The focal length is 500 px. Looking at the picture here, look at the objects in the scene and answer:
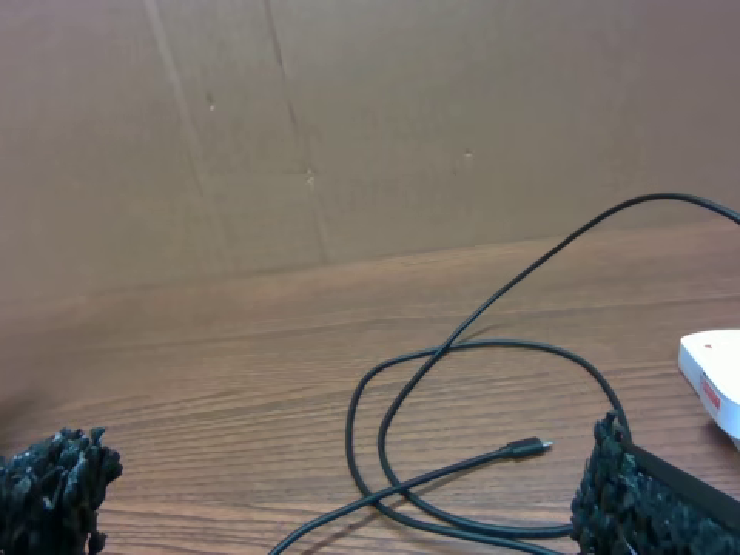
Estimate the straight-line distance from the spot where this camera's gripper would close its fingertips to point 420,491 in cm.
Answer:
24.1

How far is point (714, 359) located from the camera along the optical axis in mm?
307

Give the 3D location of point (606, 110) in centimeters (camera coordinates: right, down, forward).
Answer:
(25.1, -17.8, 54.0)

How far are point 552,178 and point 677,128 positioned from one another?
13.1 cm

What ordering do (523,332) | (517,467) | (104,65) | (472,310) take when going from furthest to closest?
1. (104,65)
2. (472,310)
3. (523,332)
4. (517,467)

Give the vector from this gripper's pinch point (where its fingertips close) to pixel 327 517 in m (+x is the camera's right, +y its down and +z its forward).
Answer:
(-0.021, 0.110, 0.206)

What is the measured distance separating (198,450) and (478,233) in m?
0.402

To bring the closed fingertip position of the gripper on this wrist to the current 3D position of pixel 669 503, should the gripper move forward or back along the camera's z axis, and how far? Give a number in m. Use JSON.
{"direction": "back", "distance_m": 0.022}

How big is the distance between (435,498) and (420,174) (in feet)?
1.278

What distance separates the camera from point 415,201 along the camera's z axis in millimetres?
612

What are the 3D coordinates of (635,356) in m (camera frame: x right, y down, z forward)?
(0.201, 0.060, 0.386)

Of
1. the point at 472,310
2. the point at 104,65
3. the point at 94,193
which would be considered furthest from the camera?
the point at 94,193

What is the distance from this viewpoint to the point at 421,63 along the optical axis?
1.792ft

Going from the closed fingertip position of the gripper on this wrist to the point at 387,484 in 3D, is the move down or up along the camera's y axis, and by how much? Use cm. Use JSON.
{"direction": "down", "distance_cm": 9.8}

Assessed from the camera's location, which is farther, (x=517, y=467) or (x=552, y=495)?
(x=517, y=467)

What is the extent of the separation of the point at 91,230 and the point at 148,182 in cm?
12.7

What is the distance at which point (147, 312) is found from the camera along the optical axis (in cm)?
63.6

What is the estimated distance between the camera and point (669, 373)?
363mm

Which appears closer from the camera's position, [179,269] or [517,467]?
[517,467]

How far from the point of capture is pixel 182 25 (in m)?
0.564

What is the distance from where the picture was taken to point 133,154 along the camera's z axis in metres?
0.639

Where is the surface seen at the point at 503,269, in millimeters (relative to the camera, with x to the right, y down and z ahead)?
(145, -9, 553)

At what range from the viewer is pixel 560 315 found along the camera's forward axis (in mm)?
453

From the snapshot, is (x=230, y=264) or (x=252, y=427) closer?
(x=252, y=427)

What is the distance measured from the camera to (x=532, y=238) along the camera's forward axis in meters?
0.608

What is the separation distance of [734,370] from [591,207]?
0.333 meters

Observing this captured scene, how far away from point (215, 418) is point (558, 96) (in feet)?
1.549
